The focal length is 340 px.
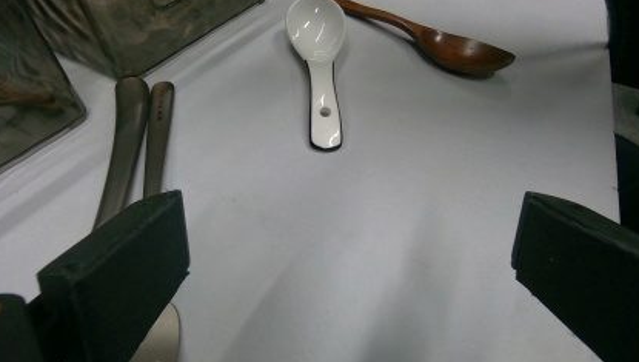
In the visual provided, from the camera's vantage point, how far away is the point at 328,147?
0.572 ft

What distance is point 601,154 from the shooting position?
189mm

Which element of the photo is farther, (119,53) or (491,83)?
(491,83)

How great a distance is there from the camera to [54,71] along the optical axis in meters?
0.160

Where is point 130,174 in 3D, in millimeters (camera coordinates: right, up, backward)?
(-89, 3, -156)

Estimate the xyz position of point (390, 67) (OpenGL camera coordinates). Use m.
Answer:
(0.049, 0.079, -0.231)

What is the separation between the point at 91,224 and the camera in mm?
143

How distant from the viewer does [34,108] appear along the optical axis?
15.8cm

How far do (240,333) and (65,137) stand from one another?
0.139m

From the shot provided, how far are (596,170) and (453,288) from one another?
119 millimetres

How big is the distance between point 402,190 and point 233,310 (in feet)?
0.309

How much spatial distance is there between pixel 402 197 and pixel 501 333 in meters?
0.068

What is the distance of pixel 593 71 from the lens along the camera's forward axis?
0.798 ft

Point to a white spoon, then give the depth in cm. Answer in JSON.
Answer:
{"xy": [317, 65], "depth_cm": 20.3}

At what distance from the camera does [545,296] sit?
71 mm

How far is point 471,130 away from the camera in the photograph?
195 millimetres

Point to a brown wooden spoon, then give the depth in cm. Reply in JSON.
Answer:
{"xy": [448, 50], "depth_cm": 22.6}

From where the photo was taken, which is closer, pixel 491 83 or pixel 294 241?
pixel 294 241
